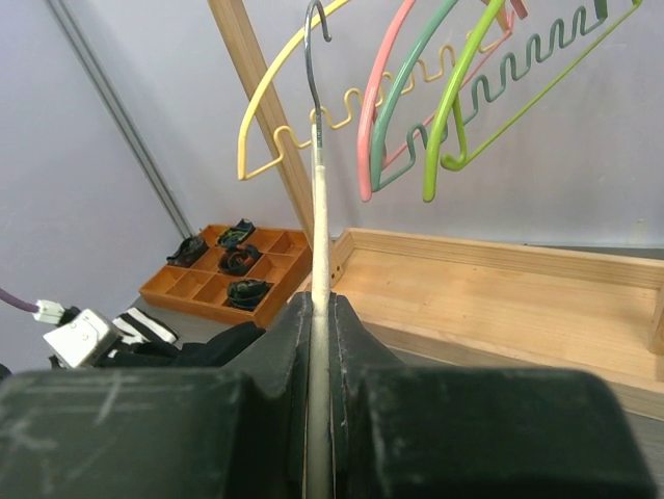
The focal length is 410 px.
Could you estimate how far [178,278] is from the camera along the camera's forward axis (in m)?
0.967

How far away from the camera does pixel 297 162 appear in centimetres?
66.8

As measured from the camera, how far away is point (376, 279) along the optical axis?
79.8 centimetres

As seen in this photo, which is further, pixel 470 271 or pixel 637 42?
pixel 470 271

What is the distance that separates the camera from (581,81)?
607 millimetres

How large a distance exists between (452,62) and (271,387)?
0.701 meters

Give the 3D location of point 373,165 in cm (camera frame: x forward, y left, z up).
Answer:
(33.5, -3.4, 6.8)

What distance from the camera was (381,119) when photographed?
0.327 m

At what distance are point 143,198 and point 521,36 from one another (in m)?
0.905

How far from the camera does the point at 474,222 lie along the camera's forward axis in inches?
32.49

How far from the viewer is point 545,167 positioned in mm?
705

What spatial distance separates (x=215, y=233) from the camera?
3.505ft

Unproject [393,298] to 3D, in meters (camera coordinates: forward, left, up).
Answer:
(0.744, -0.111, -0.090)

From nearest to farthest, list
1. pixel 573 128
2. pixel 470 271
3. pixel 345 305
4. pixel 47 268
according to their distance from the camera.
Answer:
pixel 345 305, pixel 573 128, pixel 470 271, pixel 47 268

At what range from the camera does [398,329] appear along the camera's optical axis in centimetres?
62.6

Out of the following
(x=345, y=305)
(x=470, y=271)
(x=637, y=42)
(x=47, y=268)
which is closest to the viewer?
(x=345, y=305)

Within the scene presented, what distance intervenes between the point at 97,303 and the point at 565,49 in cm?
105.0

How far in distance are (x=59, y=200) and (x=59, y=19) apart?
376 mm

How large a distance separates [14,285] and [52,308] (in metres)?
0.568

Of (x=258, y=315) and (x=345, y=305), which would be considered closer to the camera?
(x=345, y=305)

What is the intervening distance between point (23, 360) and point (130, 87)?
0.630 meters

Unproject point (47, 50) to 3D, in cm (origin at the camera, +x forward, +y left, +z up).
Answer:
(83.1, 58.9, 41.2)

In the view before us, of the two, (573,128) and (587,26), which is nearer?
(587,26)
